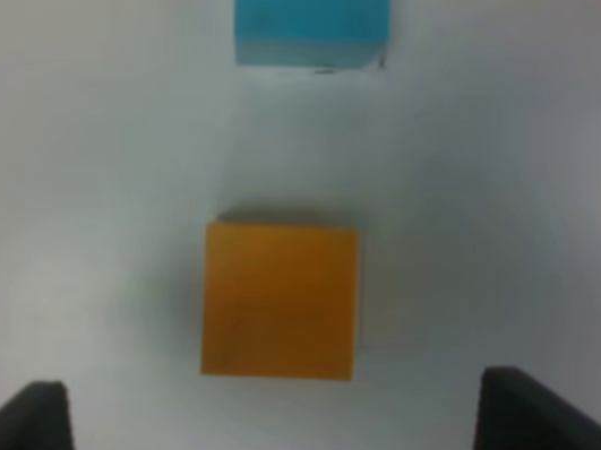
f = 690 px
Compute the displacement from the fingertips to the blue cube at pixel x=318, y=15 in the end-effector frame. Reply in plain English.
Getting the fingertips onto the blue cube at pixel x=318, y=15 requires moving 20 mm to the right, 57 mm up and 91 mm forward.

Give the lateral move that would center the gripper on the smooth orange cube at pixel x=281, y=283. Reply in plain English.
To line the gripper up with the smooth orange cube at pixel x=281, y=283, it needs to move 9 mm to the right.

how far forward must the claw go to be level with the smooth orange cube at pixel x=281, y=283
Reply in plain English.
The approach depth from the fingertips to the smooth orange cube at pixel x=281, y=283 is about 65 mm.

